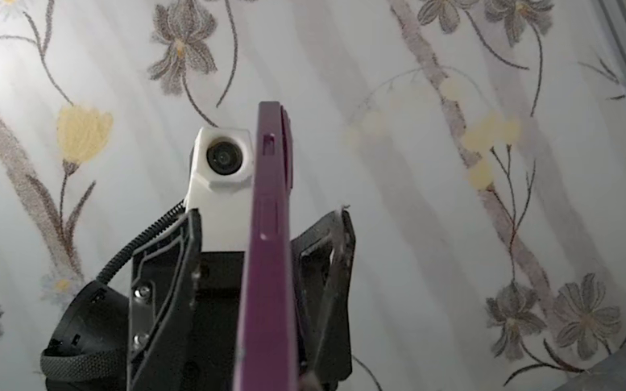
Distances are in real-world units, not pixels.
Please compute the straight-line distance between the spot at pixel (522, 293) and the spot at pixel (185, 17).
Around 589 millimeters.
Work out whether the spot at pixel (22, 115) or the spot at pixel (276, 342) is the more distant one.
The spot at pixel (22, 115).
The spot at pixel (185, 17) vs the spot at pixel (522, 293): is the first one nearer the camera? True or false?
True.
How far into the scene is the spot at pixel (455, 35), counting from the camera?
Around 751 millimeters.
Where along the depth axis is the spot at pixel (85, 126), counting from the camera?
Around 689 millimeters.
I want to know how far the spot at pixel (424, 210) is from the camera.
Around 781 millimeters.
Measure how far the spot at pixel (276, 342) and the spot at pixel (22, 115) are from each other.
Around 703 millimeters.
